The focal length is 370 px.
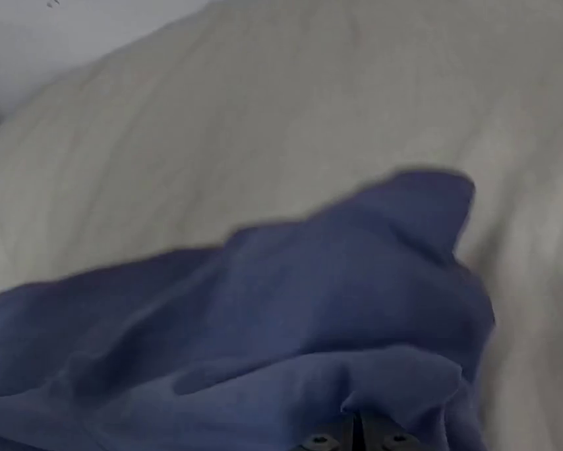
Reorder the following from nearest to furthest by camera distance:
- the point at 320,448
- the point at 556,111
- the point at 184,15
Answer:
the point at 320,448, the point at 556,111, the point at 184,15

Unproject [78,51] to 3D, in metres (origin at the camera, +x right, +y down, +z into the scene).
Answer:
(-0.731, -0.599, 1.128)

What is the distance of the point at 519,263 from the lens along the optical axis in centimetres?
17.5

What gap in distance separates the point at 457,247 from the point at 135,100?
52.5 cm

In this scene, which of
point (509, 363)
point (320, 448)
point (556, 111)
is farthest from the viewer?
point (556, 111)

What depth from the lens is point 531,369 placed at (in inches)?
5.55

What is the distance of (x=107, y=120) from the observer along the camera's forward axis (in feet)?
1.776

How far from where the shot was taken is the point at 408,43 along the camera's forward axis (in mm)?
359

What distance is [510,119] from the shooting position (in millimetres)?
239

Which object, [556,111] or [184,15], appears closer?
[556,111]

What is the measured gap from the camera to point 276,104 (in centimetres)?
36.5

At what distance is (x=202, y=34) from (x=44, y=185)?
1.344 feet

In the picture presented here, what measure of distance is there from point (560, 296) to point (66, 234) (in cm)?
44.4

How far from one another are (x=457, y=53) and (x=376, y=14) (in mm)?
173

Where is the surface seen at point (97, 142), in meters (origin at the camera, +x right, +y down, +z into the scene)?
(-0.267, -0.119, 0.498)

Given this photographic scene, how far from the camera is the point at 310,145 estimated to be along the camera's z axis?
303mm

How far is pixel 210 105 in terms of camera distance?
1.373ft

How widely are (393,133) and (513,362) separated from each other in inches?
7.50

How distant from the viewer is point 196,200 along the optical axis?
317 millimetres

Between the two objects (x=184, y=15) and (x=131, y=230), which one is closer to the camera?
(x=131, y=230)

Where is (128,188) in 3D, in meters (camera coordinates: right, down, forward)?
(-0.160, -0.039, 0.375)

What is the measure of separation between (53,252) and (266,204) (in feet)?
0.853

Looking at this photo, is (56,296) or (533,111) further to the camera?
(56,296)
